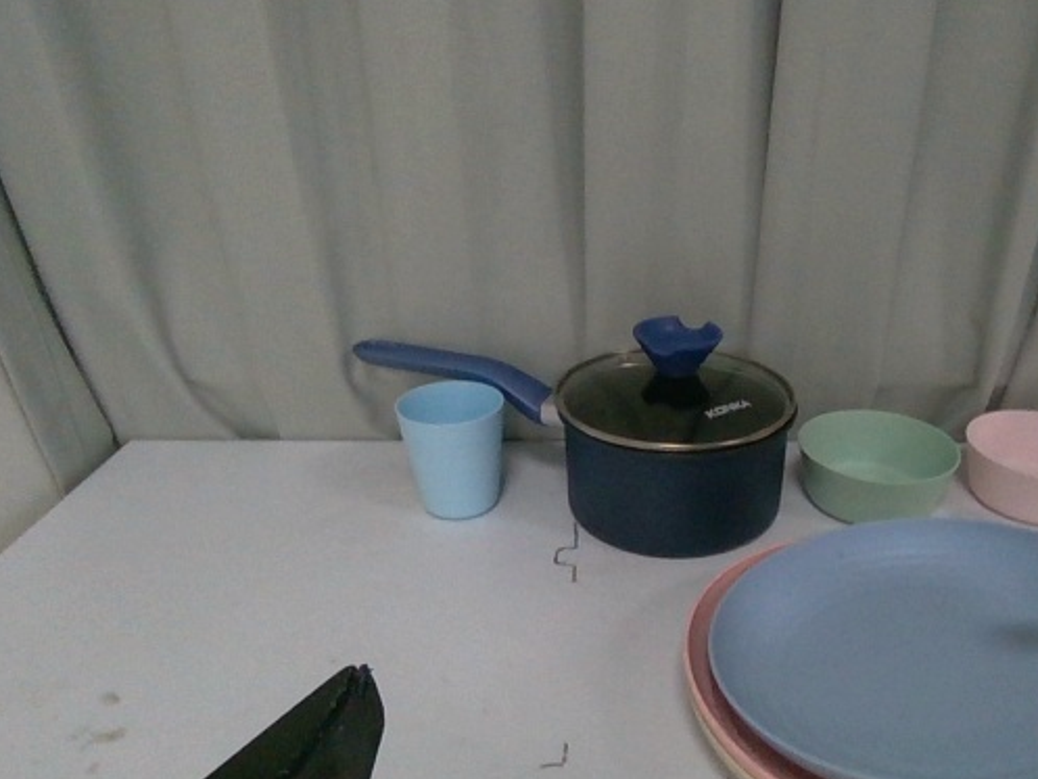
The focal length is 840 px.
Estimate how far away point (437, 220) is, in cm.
59.0
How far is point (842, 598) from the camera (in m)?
0.489
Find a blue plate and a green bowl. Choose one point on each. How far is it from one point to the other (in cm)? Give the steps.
Blue plate: at (899, 654), depth ≈ 45.2 cm
Green bowl: at (880, 445), depth ≈ 67.2 cm
Offset across the image ≈ 14.0 cm
Depth offset = 67.2 - 45.2 = 22.0 cm
Total distance = sqrt(offset across the image^2 + depth offset^2) = sqrt(14.0^2 + 22.0^2) = 26.1 cm
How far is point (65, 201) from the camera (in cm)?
57.4
